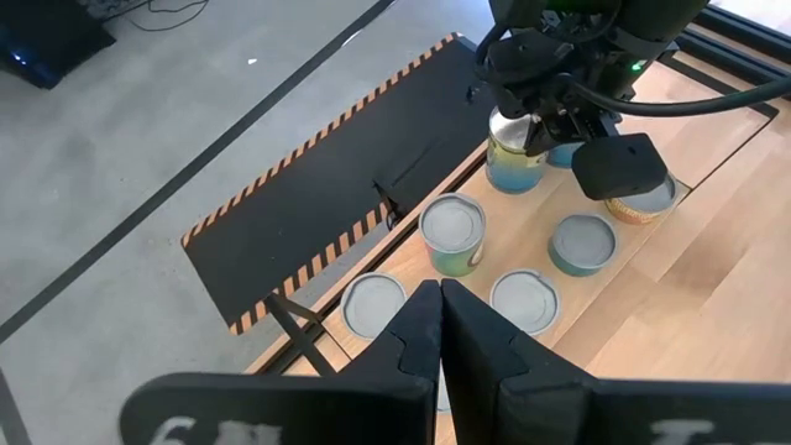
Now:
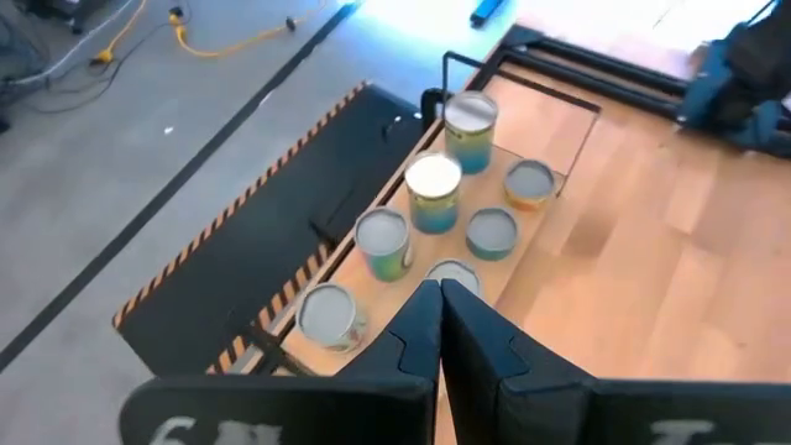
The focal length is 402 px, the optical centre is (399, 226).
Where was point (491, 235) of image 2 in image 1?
[581, 247]
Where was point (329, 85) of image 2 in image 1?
[417, 32]
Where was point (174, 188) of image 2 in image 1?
[250, 121]
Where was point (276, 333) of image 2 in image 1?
[319, 306]
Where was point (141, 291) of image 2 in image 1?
[209, 216]
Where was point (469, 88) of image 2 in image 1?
hidden
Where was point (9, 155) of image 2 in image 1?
[112, 68]
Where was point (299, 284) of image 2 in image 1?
[355, 239]
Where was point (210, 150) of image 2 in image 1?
[289, 86]
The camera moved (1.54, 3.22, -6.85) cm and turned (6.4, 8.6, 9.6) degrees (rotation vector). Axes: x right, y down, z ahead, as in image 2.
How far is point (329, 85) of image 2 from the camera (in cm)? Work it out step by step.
Same point in image 1: (417, 32)
Lens distortion: small
With the camera's turn undone = (417, 32) rotated by (-6.4, -8.6, -9.6) degrees = (329, 88)
Disparity in y = 88 - 85 = 3 px, too small to triangulate
Depth by eye: about 201.2 cm
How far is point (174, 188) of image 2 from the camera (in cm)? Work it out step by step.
Same point in image 1: (250, 121)
Lens distortion: small
With the camera's turn undone = (250, 121) rotated by (-6.4, -8.6, -9.6) degrees = (168, 194)
Disparity in x = 168 - 174 = -6 px, too small to triangulate
Depth by eye: about 179.9 cm
